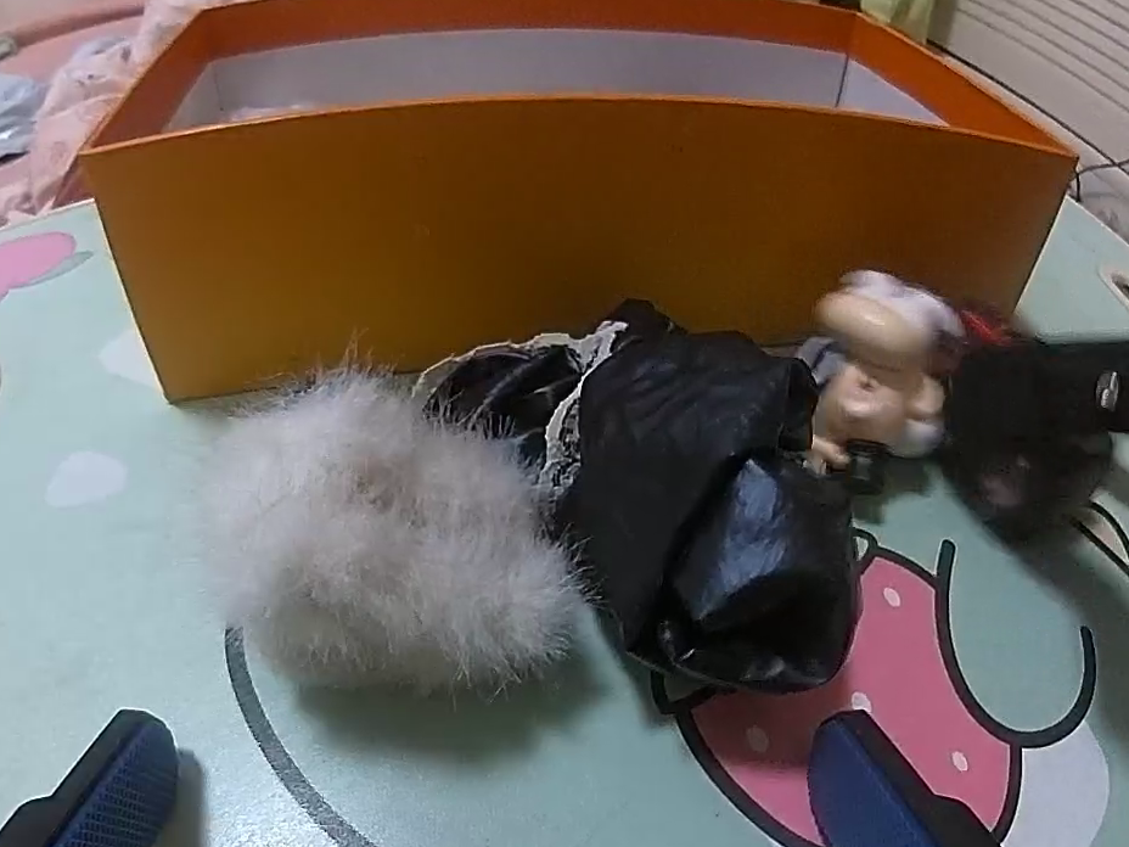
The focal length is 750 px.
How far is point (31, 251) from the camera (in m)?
0.218
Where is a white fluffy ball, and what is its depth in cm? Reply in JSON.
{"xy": [376, 539], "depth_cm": 8.9}
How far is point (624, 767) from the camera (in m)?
0.108
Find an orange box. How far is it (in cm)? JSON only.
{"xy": [397, 172], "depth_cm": 12.3}
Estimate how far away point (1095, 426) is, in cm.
10.3
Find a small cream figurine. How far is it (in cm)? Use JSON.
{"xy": [883, 325], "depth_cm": 13.1}
